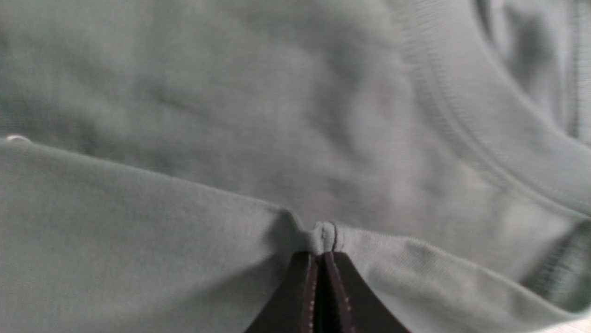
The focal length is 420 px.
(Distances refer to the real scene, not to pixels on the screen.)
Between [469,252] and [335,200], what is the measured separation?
0.053 meters

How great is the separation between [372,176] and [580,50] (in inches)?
3.35

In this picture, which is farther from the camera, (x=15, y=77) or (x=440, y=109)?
(x=440, y=109)

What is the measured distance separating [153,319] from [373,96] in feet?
0.319

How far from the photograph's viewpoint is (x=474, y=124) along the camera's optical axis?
0.469 feet

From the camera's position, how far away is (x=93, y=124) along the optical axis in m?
0.121

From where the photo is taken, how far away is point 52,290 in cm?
12.3

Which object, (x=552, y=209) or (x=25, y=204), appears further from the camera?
(x=552, y=209)

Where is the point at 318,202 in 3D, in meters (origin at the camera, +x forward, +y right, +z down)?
(0.138, 0.008, 0.012)

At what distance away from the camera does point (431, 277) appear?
0.470 feet

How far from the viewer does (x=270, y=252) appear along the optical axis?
0.133 metres

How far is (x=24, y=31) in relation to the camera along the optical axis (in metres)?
0.116

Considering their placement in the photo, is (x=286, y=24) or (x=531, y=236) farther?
(x=531, y=236)

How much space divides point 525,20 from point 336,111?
0.236 feet

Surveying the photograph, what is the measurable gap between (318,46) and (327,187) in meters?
0.044

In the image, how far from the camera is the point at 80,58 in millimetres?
119

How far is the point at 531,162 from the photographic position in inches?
5.79

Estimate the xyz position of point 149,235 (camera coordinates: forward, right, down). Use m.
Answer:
(0.126, -0.043, 0.020)

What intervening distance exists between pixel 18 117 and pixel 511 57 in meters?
0.152

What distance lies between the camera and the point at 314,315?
0.088 m

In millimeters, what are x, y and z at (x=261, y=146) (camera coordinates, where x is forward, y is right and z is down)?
(132, -11, -6)
